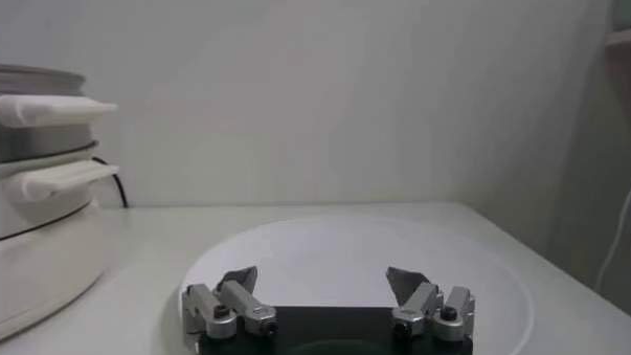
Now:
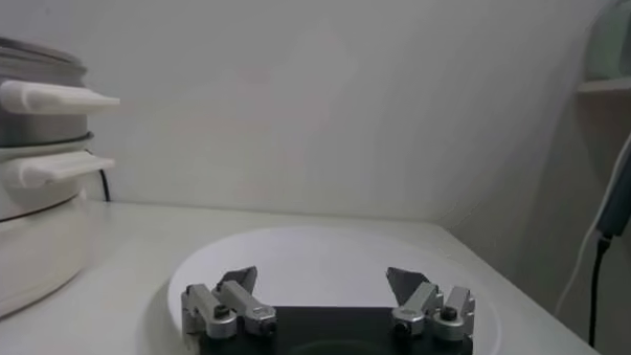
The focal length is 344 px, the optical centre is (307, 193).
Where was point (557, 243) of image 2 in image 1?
[592, 214]
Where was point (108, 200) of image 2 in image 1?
[124, 205]
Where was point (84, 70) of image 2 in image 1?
[82, 78]
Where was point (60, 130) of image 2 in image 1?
[61, 141]
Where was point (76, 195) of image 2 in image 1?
[88, 204]
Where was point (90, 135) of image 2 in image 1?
[95, 143]
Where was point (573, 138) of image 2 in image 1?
[604, 100]
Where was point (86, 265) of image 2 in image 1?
[104, 272]
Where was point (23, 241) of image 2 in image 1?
[36, 254]
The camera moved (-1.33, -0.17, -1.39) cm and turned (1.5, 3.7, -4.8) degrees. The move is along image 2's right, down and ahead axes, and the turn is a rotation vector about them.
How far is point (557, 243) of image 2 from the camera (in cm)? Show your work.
Match in image 1: (592, 214)
Lens distortion: small
With the camera's turn undone = (592, 214) rotated by (-1.5, -3.7, 4.8) degrees = (554, 244)
Shift in x = 554 - 557 = -3 px, too small to triangulate
Depth ≈ 69.1 cm
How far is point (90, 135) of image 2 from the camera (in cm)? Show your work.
Match in image 1: (95, 143)
Lens distortion: small
With the camera's turn undone = (95, 143) rotated by (-1.5, -3.7, 4.8) degrees = (69, 131)
Shift in x = 69 - 90 = -21 px
Pixels from centre = 69 - 307 = -238 px
Depth = (focal length · move right - pixels from centre · move ahead) / shift = (344 · (-1.33) - (-238) · (-1.39)) / (-21) = (-457.52 - 330.82) / (-21) = -788.34 / (-21) = 37.5 cm
